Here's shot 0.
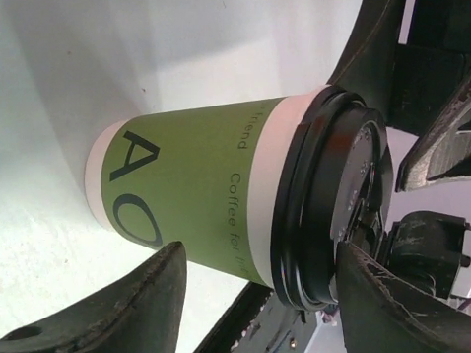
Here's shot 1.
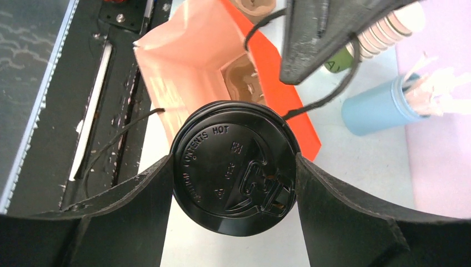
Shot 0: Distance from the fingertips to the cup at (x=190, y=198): 3.3 centimeters.
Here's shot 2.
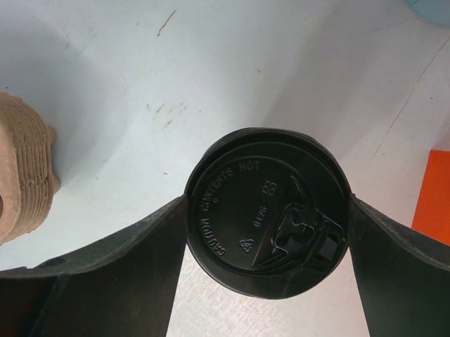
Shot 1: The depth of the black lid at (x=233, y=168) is 14.4 centimeters.
